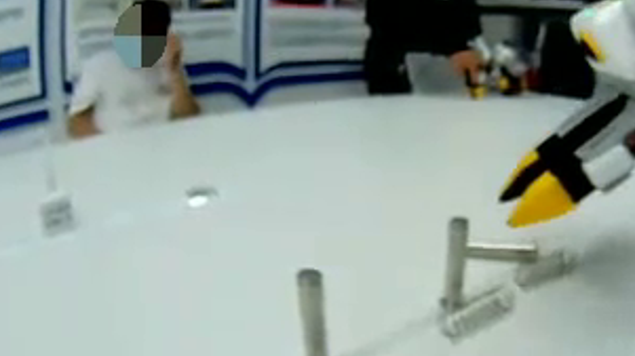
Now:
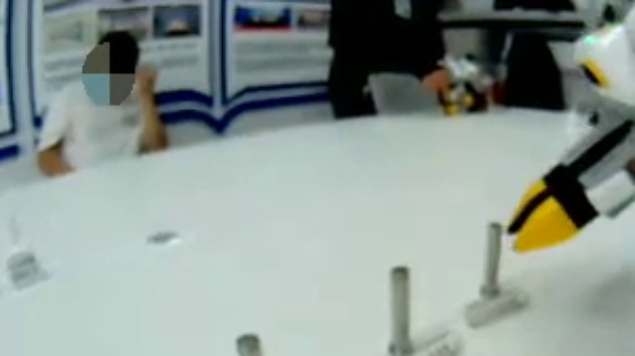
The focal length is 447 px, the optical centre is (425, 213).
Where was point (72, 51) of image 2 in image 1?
[105, 20]
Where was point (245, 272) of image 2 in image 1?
[280, 229]
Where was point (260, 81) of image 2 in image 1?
[294, 56]
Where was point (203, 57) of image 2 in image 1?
[237, 31]
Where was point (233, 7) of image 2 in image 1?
out of view
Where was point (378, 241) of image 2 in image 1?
[415, 207]
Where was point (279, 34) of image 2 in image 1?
[315, 11]
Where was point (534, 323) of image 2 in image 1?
[565, 290]
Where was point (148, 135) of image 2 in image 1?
[180, 105]
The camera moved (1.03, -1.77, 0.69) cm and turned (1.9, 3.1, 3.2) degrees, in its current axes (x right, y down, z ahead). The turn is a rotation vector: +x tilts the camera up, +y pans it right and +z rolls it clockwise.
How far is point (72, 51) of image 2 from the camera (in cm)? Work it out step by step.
In image 1: (105, 20)
Lens distortion: too large to triangulate
Estimated depth ≈ 143.5 cm
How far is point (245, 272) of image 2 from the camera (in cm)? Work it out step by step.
In image 1: (280, 229)
Lens distortion: too large to triangulate
Estimated depth ≈ 37.2 cm
